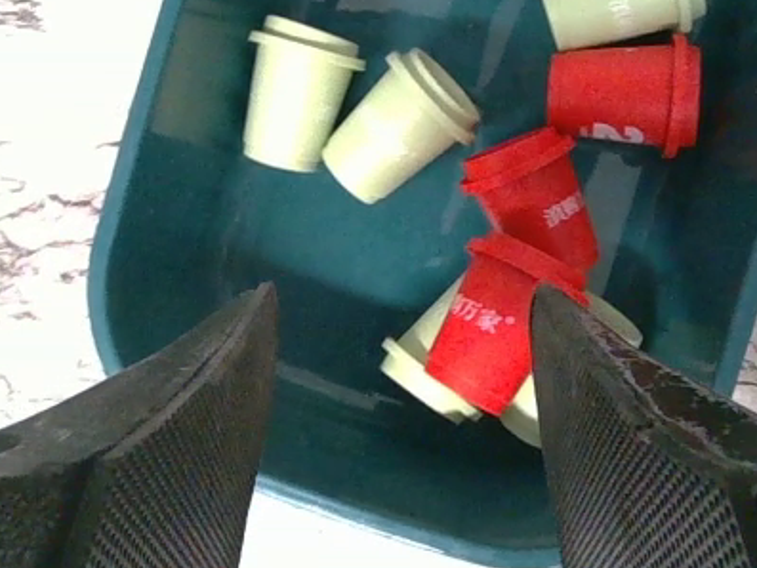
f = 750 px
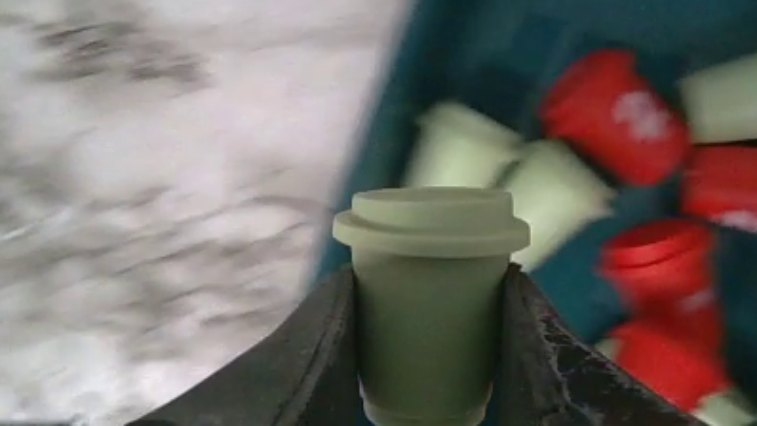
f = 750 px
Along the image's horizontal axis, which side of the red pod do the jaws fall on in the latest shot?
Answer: left
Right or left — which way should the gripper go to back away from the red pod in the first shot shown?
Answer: left
